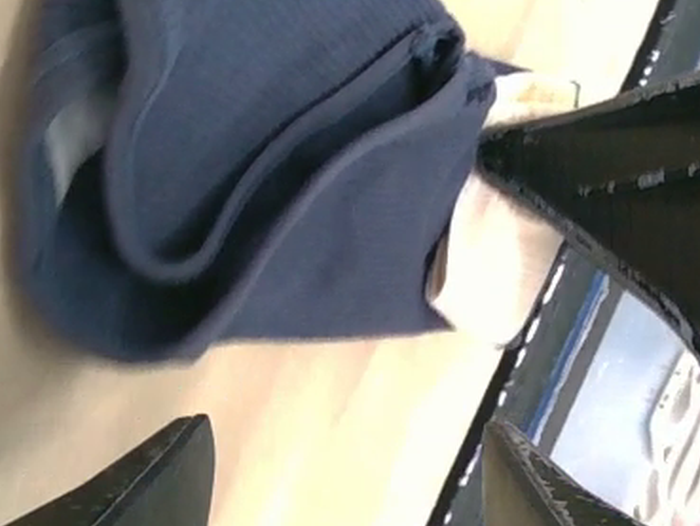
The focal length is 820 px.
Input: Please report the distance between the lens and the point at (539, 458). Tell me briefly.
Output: Maybe 0.115 meters.
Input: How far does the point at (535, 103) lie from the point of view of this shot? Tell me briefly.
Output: Close to 0.268 meters.
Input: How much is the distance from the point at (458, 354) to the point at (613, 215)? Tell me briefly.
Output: ~0.124 meters
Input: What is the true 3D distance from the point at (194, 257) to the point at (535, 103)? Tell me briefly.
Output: Roughly 0.154 meters in a straight line.
